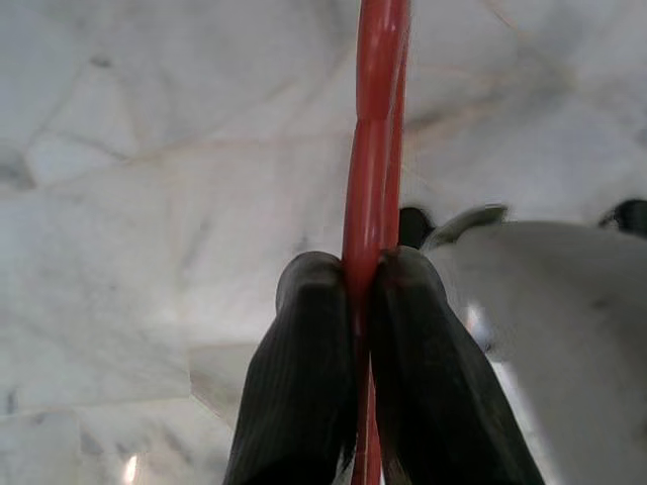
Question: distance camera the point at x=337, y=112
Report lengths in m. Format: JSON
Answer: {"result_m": 0.619}

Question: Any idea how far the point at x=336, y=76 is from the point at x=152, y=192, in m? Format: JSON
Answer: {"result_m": 0.351}

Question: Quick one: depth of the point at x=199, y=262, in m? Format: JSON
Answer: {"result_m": 0.677}

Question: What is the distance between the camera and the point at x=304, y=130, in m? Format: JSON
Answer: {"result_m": 0.629}

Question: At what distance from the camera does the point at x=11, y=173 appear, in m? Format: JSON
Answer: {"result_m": 0.718}

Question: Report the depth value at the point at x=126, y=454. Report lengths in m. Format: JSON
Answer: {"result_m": 0.749}

